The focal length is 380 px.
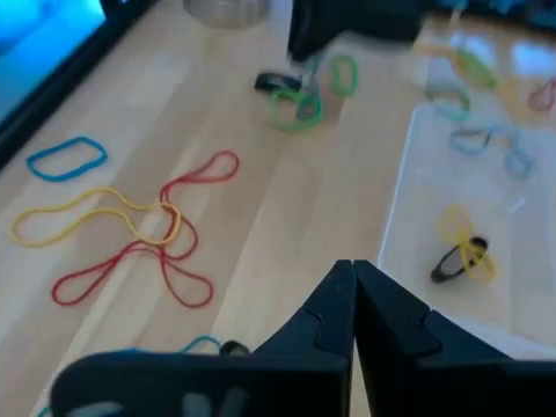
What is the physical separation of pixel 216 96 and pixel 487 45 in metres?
0.402

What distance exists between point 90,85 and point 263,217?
0.260m

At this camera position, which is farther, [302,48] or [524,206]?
[524,206]

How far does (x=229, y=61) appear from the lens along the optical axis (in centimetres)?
47.2

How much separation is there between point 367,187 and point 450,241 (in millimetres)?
94

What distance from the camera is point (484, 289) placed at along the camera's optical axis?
1.040 ft

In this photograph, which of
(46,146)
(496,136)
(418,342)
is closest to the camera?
(418,342)

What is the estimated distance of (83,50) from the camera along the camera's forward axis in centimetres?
44.5

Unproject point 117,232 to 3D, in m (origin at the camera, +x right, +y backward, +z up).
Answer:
(-0.139, -0.337, -0.021)

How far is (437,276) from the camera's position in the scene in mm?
309

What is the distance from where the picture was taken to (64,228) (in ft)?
1.106

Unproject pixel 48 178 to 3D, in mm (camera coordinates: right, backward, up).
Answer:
(-213, -363, 27)

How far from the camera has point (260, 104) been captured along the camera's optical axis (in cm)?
43.3

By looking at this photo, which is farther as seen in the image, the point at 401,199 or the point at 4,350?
the point at 401,199

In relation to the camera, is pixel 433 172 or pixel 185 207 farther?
pixel 433 172

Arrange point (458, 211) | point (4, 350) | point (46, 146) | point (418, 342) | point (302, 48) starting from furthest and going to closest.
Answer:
point (46, 146) > point (458, 211) > point (302, 48) > point (4, 350) > point (418, 342)

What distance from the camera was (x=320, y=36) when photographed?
307 millimetres

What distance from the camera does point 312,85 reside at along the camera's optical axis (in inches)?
17.91

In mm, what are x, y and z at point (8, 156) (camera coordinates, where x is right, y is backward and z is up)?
(-255, -373, 49)

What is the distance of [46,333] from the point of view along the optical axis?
0.945 feet

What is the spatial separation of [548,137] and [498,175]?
0.106 meters

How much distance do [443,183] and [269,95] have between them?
22.0 cm

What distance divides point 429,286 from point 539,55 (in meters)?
0.438
